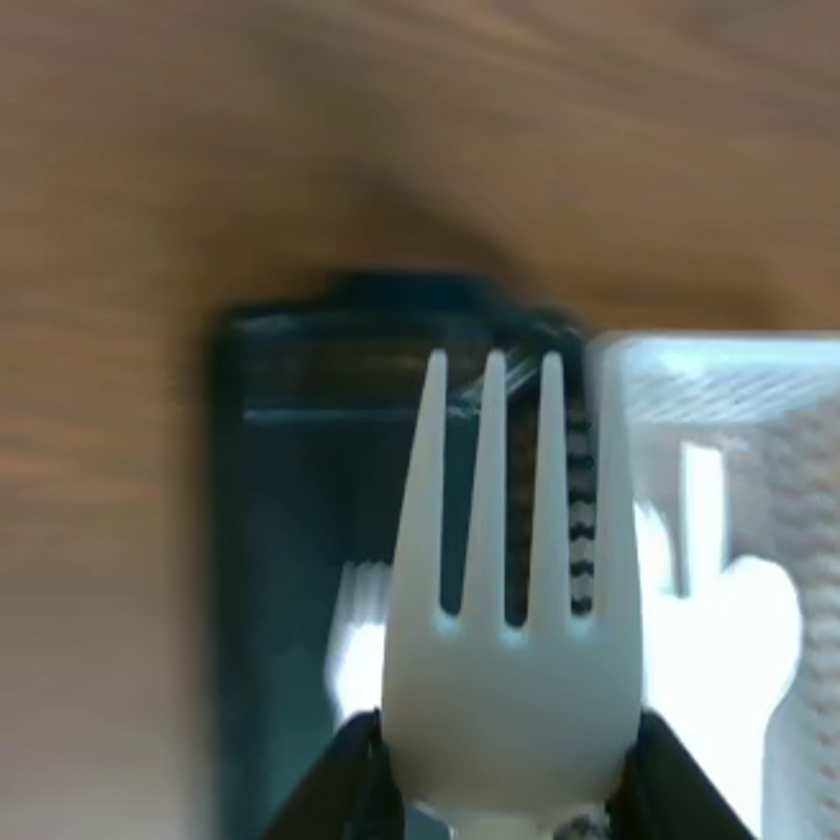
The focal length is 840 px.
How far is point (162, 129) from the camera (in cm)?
32.8
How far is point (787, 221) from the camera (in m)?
0.418
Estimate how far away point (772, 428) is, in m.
0.372
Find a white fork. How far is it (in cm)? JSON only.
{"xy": [508, 700], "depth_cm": 8.5}
